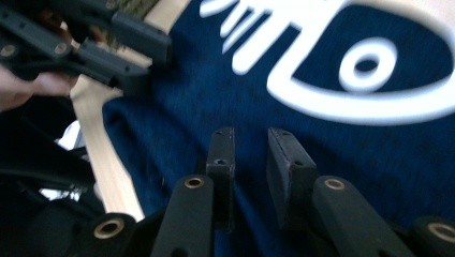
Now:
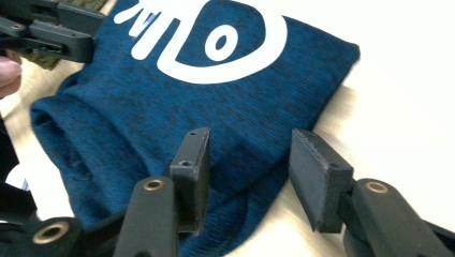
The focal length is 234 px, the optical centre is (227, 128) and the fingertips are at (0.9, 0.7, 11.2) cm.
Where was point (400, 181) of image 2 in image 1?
out of view
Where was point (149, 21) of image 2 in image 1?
[252, 23]
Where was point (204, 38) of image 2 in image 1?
[339, 52]
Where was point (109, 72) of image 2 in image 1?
[200, 81]
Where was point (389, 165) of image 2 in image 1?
out of view
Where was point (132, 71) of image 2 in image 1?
[231, 84]
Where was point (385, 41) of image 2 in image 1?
out of view
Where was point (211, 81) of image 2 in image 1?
[344, 115]
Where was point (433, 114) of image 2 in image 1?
out of view
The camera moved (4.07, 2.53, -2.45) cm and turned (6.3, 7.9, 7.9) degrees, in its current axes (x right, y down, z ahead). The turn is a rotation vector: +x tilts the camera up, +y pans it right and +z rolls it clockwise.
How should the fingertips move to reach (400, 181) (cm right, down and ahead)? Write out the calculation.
Match in image 1: out of view, so can't triangulate
Estimated depth: about 10.3 cm
Right of the camera = (x - centre x) * depth / focal length = (400 - 227) * 10.3 / 234 = 7.6 cm
Down from the camera = (y - centre y) * depth / focal length = (181 - 128) * 10.3 / 234 = 2.3 cm
Offset = (right, down, depth) - fingertips = (7.6, 2.3, 10.3) - (0.9, 0.7, 11.2) = (6.7, 1.6, -0.9) cm
Is that point where the fingertips would close? no
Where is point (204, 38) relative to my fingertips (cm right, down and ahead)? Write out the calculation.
Match in image 1: (339, 52)
Lens distortion: small
Corrected for the turn = (339, 52) rotated by (-6.3, -7.9, -7.9) degrees = (290, 71)
Disparity in x = 290 - 204 = 86 px
Pixels from centre = 290 - 227 = 63 px
Depth = (focal length * move right - pixels from centre * move ahead) / disparity = (234 * 4.07 - 63 * (-2.45)) / 86 = (952.38 - (-154.35)) / 86 = 1106.73 / 86 = 12.9 cm
Right of the camera = (x - centre x) * depth / focal length = (204 - 227) * 12.9 / 234 = -1.3 cm
Down from the camera = (y - centre y) * depth / focal length = (38 - 128) * 12.9 / 234 = -5.0 cm
Offset = (right, down, depth) - fingertips = (-1.3, -5.0, 12.9) - (0.9, 0.7, 11.2) = (-2.2, -5.7, 1.7) cm
Is that point where the fingertips would close? no
